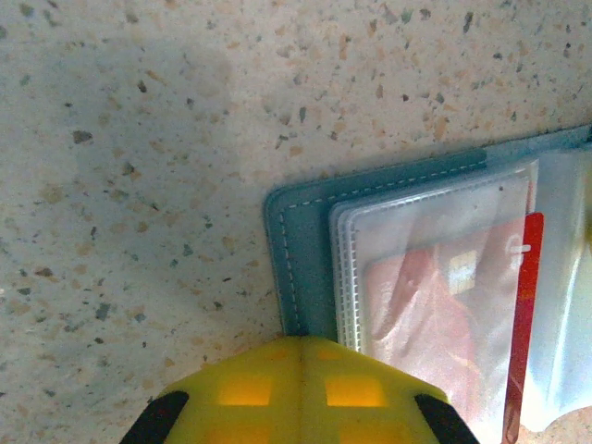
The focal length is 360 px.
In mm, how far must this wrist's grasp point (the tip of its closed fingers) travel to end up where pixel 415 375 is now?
31

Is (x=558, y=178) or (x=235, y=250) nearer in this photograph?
(x=235, y=250)

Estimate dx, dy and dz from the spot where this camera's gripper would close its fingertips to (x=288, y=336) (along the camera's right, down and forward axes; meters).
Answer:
(-0.003, -0.006, -0.005)

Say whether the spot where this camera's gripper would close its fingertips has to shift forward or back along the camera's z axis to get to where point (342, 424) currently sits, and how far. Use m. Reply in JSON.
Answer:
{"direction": "back", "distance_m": 0.037}

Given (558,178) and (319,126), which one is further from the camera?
(558,178)

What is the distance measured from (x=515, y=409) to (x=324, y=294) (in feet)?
0.283

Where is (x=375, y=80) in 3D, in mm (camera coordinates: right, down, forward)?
(18, -31, 79)

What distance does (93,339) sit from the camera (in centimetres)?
7.5

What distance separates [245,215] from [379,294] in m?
0.035

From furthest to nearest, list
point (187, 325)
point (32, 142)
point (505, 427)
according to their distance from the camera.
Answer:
point (505, 427) → point (187, 325) → point (32, 142)

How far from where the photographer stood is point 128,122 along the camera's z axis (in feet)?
0.213

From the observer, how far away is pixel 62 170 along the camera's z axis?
6.4 cm

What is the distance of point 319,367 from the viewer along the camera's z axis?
7.2cm

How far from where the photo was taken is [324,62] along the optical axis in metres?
0.074

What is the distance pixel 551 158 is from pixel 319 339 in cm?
8.2

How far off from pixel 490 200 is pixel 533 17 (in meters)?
0.048

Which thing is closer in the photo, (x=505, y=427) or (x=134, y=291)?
(x=134, y=291)

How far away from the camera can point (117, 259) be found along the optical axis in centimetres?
7.1

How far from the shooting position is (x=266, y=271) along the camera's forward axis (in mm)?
84

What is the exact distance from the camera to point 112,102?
0.063 m

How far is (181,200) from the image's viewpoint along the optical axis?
0.238 ft

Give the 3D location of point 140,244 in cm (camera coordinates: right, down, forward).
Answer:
(-3.1, 0.5, 7.2)

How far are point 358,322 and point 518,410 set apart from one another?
0.263ft

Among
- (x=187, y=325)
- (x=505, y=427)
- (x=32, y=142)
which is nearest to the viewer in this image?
(x=32, y=142)

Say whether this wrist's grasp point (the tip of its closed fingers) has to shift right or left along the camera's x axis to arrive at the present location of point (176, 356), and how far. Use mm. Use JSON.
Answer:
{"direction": "left", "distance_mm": 29}

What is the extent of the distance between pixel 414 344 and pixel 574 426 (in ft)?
0.443

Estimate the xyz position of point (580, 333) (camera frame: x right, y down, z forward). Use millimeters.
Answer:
(99, 39, 124)
